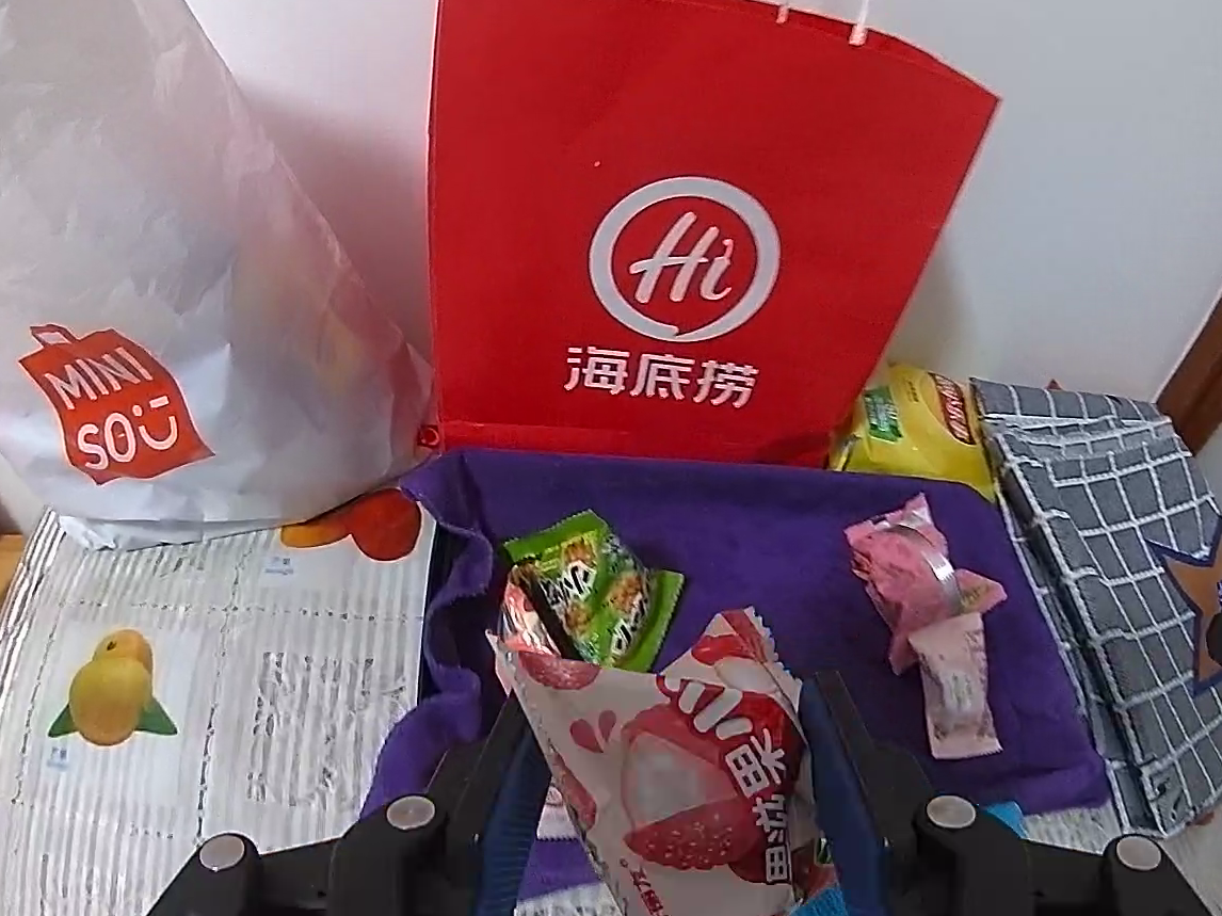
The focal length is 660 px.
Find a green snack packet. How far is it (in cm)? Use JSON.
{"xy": [599, 591], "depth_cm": 28.6}
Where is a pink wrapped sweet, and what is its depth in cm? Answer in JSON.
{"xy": [923, 603], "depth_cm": 32.8}
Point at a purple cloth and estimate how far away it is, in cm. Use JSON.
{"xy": [774, 528], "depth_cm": 38.2}
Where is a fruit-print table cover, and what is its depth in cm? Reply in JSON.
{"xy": [156, 635], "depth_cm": 25.7}
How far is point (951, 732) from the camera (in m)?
0.314
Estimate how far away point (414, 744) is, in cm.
23.0
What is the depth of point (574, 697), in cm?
10.3
